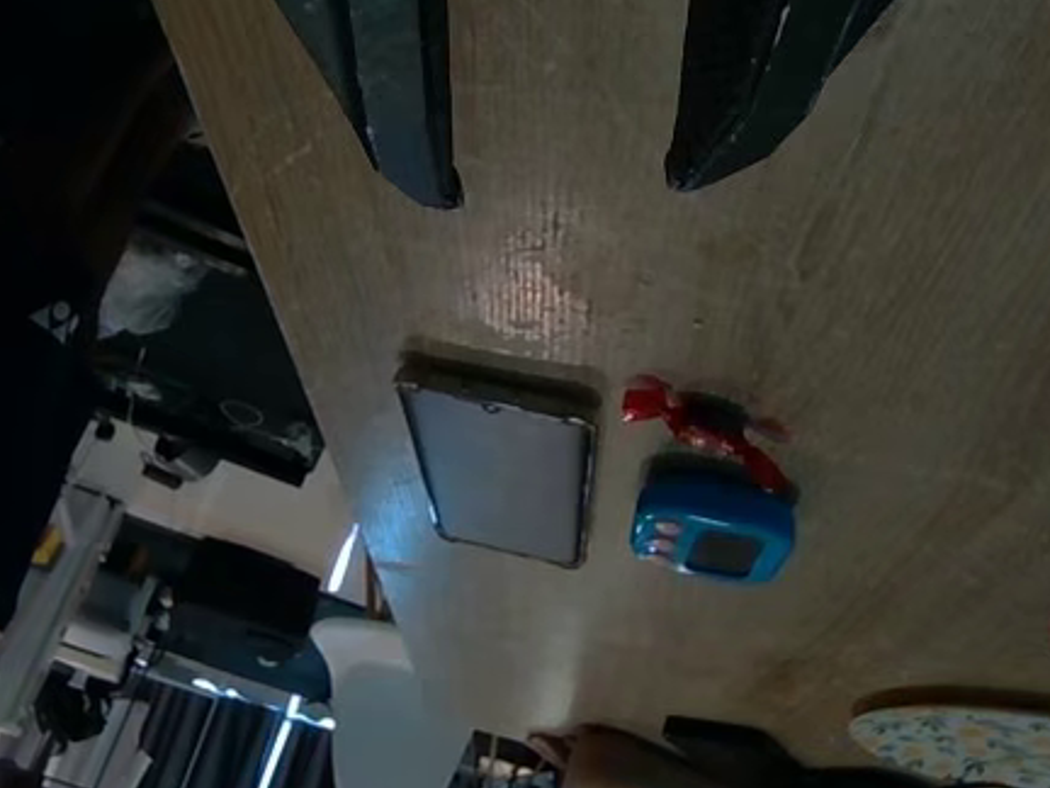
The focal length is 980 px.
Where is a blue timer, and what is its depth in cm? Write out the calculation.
Position in the image: (703, 521)
Opposite edges: (639, 506), (794, 537)
Size in the image = sqrt((794 - 639)^2 + (537 - 506)^2) = 158 px
Actual size: about 5.6 cm
Distance = focal length * actual size / size in the image = 980 * 5.6 / 158 = 34.7 cm
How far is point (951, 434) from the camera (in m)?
0.300
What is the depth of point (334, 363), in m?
0.359
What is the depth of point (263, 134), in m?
0.257
